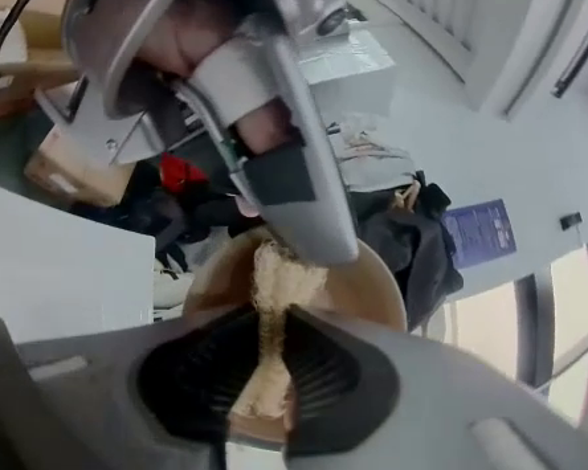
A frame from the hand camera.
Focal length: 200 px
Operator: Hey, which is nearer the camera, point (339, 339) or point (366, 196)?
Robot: Point (339, 339)
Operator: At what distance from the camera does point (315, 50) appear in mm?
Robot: 856 mm
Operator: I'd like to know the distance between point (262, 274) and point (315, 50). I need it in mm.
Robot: 1316 mm
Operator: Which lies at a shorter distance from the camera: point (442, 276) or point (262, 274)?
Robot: Point (262, 274)
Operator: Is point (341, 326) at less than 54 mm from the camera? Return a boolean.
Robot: False
